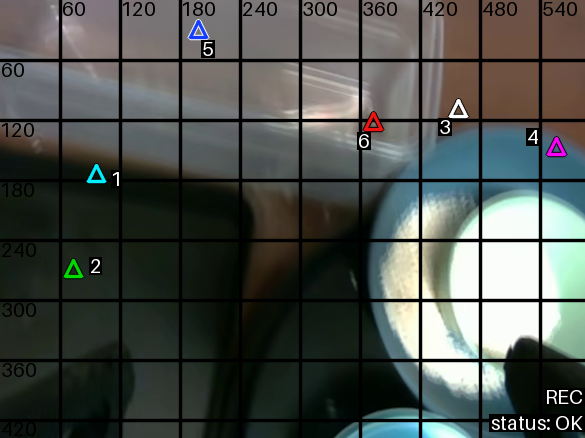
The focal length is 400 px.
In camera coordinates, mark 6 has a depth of 13.2 inches.
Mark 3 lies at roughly 13.9 inches from the camera.
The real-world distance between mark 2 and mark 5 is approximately 8.3 inches.
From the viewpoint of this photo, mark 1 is 11.5 inches away.
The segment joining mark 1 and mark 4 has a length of 12.7 inches.
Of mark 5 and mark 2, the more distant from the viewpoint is mark 5.
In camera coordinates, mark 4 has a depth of 10.2 inches.
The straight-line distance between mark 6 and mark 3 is 3.4 inches.
